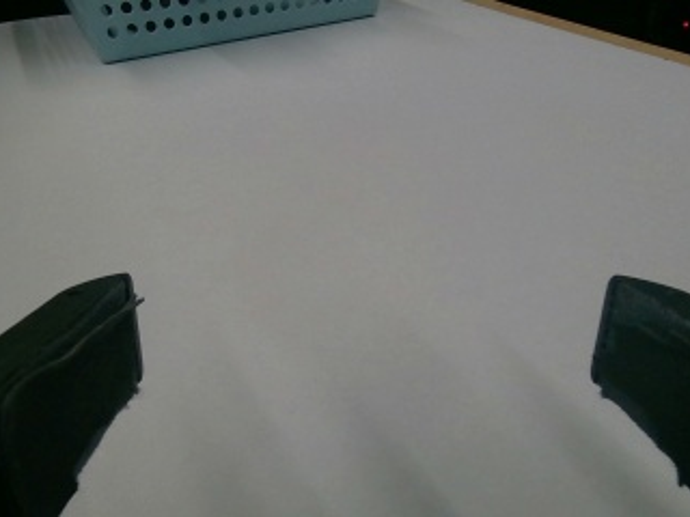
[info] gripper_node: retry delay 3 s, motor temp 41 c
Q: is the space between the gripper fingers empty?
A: yes, it's empty
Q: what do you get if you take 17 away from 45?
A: 45 minus 17 is 28.
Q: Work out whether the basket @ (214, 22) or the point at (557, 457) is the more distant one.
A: basket @ (214, 22)
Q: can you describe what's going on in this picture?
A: two dark gripper fingers reach in from the left and right over a mostly empty white surface. a blue-green container with round holes sits at the top edge, partly cut off. nothing is being held between the fingers.
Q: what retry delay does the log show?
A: the log shows a retry delay of 3 s.
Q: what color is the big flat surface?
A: white or light grey
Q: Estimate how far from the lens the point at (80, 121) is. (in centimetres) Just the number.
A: 29.0
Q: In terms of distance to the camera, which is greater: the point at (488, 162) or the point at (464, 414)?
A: point at (488, 162)
